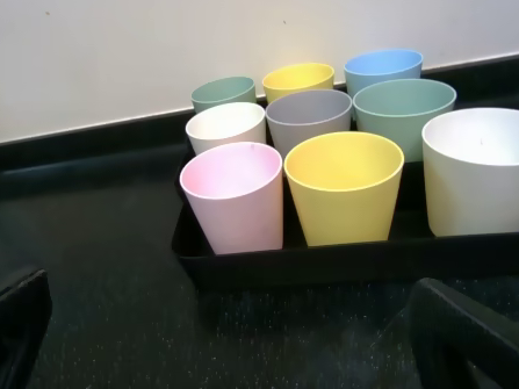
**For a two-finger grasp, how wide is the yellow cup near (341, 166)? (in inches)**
About 2.6 in.

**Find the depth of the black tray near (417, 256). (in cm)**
Depth: 24.2 cm.

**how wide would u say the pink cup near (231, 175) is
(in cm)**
6.4 cm or so.

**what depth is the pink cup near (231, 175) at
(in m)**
Roughly 0.306 m from the viewpoint.

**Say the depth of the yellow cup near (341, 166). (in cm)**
Its depth is about 29.2 cm.

